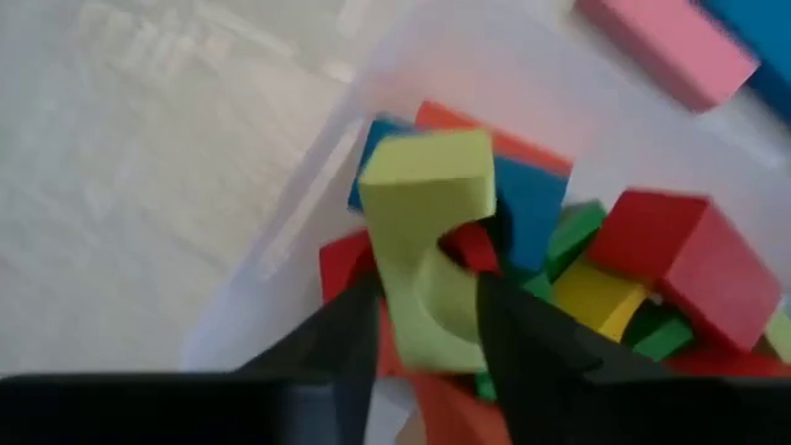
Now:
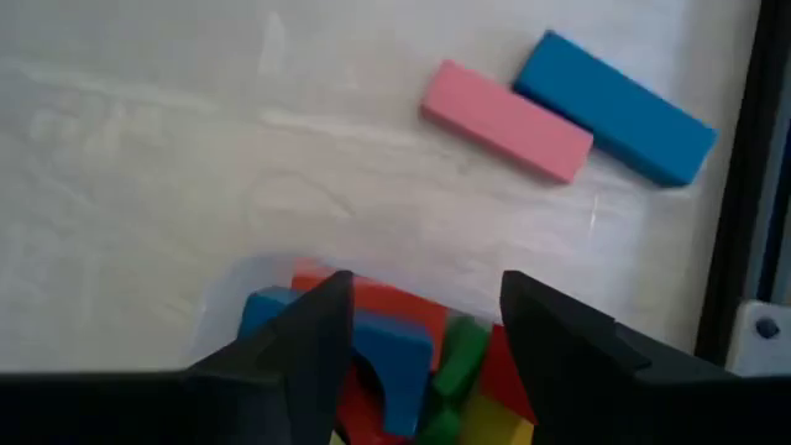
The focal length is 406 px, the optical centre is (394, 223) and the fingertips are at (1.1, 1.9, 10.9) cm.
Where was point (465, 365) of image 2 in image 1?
[576, 237]
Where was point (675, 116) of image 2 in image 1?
out of view
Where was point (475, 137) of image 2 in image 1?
[633, 34]
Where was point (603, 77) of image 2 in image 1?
out of view
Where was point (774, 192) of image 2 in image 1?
out of view
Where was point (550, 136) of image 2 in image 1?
[713, 52]
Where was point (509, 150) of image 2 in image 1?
[667, 52]
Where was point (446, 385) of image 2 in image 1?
[555, 247]
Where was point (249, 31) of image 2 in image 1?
out of view
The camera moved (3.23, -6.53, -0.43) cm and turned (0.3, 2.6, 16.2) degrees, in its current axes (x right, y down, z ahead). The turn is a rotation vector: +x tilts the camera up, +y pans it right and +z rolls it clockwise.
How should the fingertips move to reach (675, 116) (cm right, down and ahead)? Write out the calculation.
Same point in image 1: out of view, so can't triangulate
Estimated depth ≈ 17.6 cm
Right of the camera ≈ 12.4 cm
Down from the camera ≈ -4.7 cm
Offset = (right, down, depth) - fingertips = (12.4, -4.7, 17.6) - (1.1, 1.9, 10.9) = (11.3, -6.6, 6.7) cm
If I closed now, would that point be between the fingertips? no
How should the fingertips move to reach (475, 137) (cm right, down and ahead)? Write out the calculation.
Same point in image 1: (633, 34)
Lens distortion: small
With the camera's turn undone = (633, 34) rotated by (-0.3, -2.6, -16.2) degrees = (549, -14)
Parallax in y = -14 - 137 = -151 px
Pixels from centre = -14 - 223 = -237 px
Depth = (focal length * move down - pixels from centre * move ahead) / parallax = (406 * (-6.53) - (-237) * (-0.43)) / (-151) = (-2651.18 - 101.91) / (-151) = -2753.09 / (-151) = 18.2 cm
Right of the camera = (x - centre x) * depth / focal length = (475 - 394) * 18.2 / 406 = 3.6 cm
Down from the camera = (y - centre y) * depth / focal length = (137 - 223) * 18.2 / 406 = -3.9 cm
Offset = (right, down, depth) - fingertips = (3.6, -3.9, 18.2) - (1.1, 1.9, 10.9) = (2.5, -5.8, 7.3) cm
If I closed now, would that point be between the fingertips? no
